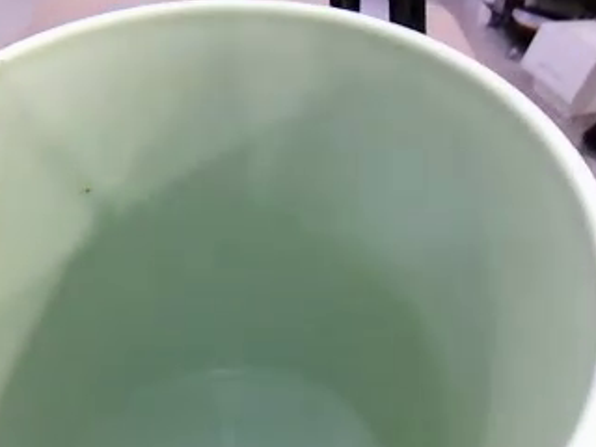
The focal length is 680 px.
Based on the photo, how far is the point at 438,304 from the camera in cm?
12.6

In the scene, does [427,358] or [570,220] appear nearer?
[570,220]

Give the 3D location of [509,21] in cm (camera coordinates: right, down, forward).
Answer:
(97.9, -94.3, 294.3)

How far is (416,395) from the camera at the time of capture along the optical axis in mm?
138

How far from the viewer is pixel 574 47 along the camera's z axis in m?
2.387

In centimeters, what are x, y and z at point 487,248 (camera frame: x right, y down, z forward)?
(3.2, 0.4, 11.2)

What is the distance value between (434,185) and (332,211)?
0.025 m

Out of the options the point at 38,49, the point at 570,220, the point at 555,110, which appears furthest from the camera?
the point at 555,110

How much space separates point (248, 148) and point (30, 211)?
4.5cm

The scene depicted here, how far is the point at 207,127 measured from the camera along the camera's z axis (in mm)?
133

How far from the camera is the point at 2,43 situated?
244.1 centimetres

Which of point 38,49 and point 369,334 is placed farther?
point 369,334

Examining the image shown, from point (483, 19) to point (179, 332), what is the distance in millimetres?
3231

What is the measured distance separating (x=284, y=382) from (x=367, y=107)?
0.244 ft

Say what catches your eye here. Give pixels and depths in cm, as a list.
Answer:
- pale green cup (198,356): 16.0 cm

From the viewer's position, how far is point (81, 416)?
145mm

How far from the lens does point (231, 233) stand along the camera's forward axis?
14.5cm

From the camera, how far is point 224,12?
0.400ft
